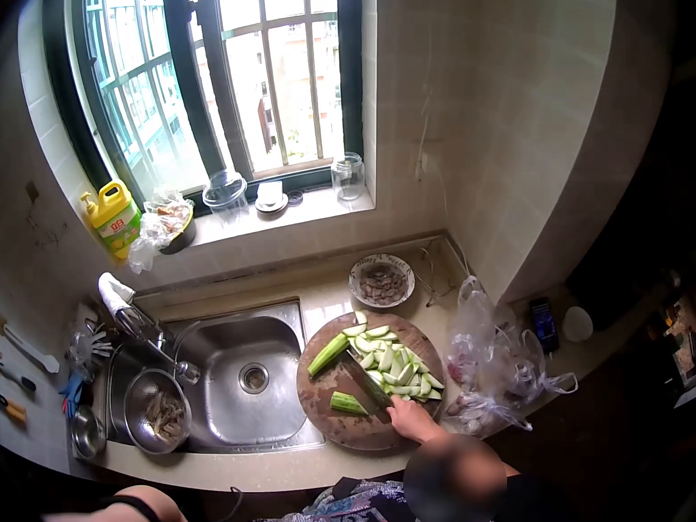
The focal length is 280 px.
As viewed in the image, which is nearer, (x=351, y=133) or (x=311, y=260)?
(x=351, y=133)

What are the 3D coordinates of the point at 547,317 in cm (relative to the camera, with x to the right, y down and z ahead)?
(57.2, 17.1, 63.5)

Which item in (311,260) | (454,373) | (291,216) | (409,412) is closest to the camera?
(409,412)

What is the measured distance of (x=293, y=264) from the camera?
0.802 metres

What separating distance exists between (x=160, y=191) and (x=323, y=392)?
2.242 feet

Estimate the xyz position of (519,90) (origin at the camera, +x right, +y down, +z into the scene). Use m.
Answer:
(0.302, -0.306, 0.353)

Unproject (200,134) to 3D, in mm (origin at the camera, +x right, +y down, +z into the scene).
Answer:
(-372, -307, 562)

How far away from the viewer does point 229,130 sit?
61.6 centimetres

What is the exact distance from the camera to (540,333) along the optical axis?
606 mm

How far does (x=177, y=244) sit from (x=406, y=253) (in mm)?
649

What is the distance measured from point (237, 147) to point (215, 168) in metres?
0.080

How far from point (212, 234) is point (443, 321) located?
0.664 m

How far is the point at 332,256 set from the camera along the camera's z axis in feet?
2.624

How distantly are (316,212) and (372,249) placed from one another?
0.206 m

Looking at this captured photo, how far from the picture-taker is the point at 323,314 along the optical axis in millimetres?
1590

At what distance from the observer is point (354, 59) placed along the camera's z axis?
1.637ft

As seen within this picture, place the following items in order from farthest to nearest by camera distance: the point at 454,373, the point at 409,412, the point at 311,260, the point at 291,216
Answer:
the point at 311,260
the point at 291,216
the point at 454,373
the point at 409,412

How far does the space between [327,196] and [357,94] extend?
0.287m

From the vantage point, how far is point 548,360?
23.02 inches

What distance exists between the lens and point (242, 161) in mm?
672

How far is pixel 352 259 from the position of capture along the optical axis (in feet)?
2.653

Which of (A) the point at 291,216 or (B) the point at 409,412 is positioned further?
(A) the point at 291,216
